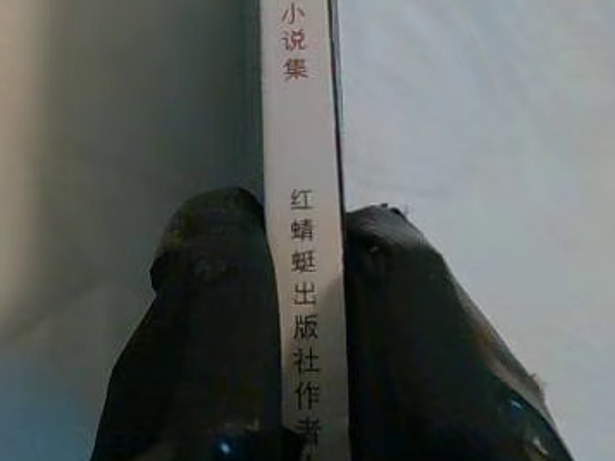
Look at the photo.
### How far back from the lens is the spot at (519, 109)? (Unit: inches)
~12.8 in

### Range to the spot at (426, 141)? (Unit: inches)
~11.0 in

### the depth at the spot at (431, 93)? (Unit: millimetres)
~289 mm

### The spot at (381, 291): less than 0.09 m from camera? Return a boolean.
true

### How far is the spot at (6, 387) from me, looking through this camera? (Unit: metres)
~0.157 m

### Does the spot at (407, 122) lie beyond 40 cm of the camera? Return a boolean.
false

